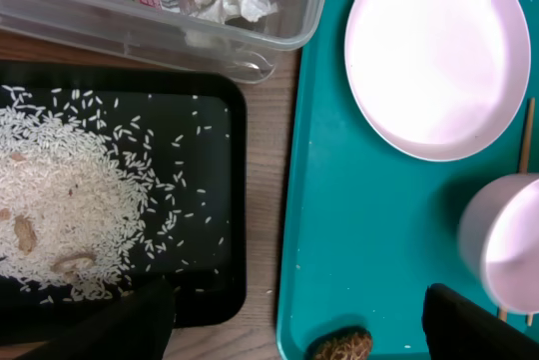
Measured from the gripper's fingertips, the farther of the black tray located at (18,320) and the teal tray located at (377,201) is the black tray.
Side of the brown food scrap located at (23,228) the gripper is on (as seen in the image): right
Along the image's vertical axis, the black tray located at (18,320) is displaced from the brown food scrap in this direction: down.
